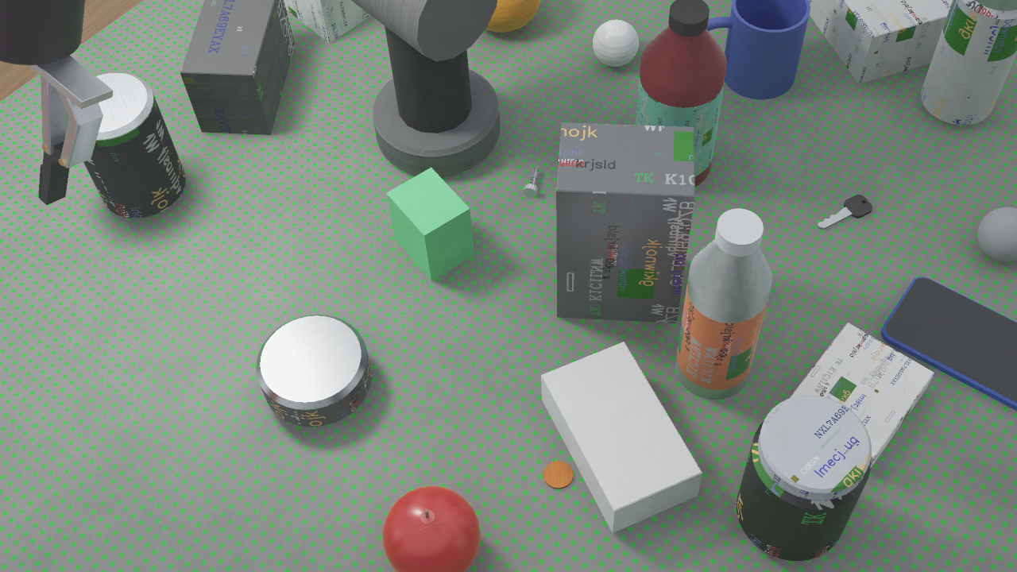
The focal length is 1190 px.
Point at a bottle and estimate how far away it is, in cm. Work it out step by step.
Position in the image: (724, 308)
Opposite edges: (685, 296), (764, 311)
Size in pixels = √((764 − 685)² + (311 − 296)²) = 80 px
Physical size ≈ 5.5 cm
Distance = focal length × physical size ÷ size in pixels = 1190 × 5.5 ÷ 80 = 81.8 cm
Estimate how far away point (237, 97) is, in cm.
105.0
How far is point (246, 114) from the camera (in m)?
1.067
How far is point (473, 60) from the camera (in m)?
1.133
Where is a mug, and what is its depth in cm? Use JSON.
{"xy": [763, 50], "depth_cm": 104.2}
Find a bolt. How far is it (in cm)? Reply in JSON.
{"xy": [531, 187], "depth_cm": 102.7}
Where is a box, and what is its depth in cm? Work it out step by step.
Position in the image: (868, 383)
Opposite edges: (821, 358), (903, 420)
Size in pixels = √((903 − 821)² + (420 − 358)²) = 103 px
Physical size ≈ 7.4 cm
Distance = focal length × physical size ÷ size in pixels = 1190 × 7.4 ÷ 103 = 85.5 cm
